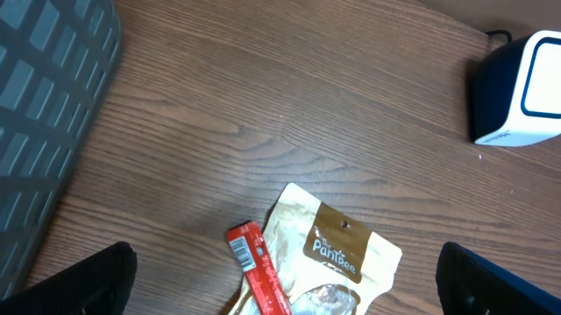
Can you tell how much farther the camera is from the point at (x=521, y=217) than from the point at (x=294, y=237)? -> 88 mm.
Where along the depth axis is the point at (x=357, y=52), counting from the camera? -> 360 mm.
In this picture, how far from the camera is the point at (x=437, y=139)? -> 366 mm.
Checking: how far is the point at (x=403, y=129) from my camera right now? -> 358 mm.
